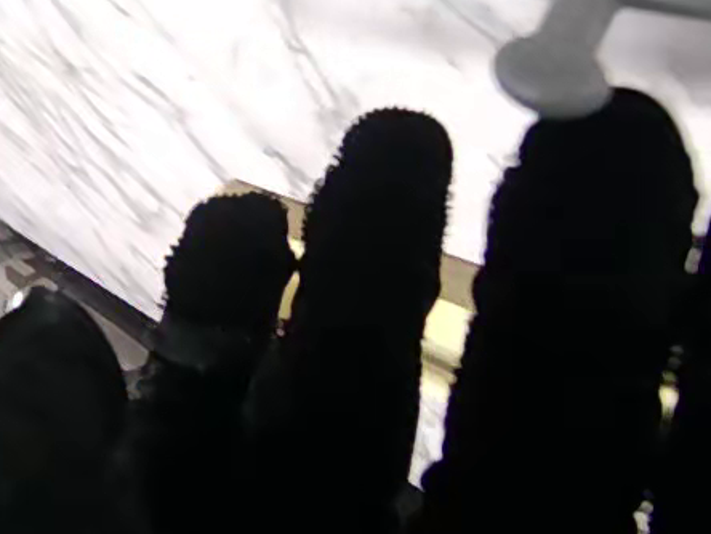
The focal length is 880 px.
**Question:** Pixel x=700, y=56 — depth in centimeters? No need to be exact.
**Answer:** 17 centimeters.

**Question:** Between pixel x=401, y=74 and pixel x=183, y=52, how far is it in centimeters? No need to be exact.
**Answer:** 10 centimeters.

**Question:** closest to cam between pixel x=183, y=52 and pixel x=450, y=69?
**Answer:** Pixel x=450, y=69.

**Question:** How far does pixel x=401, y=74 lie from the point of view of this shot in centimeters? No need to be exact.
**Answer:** 21 centimeters.

